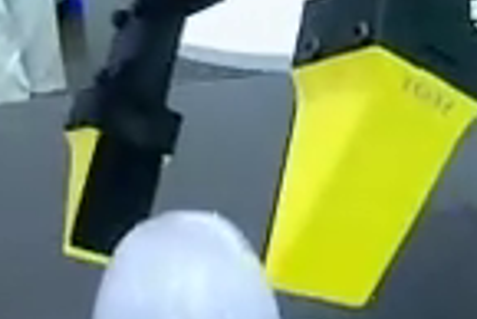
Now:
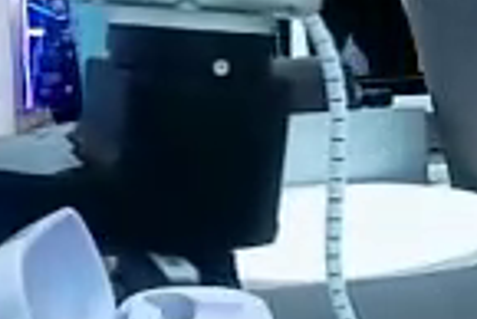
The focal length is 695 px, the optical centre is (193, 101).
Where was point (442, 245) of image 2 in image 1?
out of view
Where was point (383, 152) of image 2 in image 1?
out of view
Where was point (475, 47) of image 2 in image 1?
out of view
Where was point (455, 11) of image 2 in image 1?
out of view
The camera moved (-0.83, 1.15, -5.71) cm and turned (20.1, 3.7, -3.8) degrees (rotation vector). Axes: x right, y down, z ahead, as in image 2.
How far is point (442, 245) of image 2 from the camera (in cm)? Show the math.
Match in image 1: out of view, so can't triangulate
Depth ~ 87.6 cm
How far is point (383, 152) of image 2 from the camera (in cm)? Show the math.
Match in image 1: out of view, so can't triangulate
Depth ~ 145.5 cm
